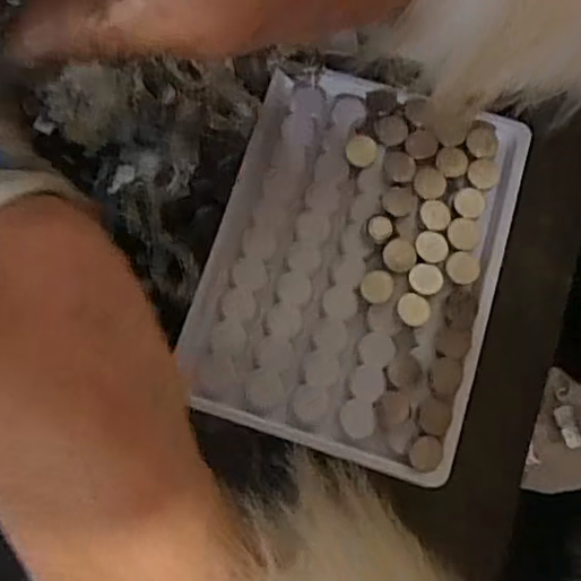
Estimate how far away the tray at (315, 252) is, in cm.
23.0
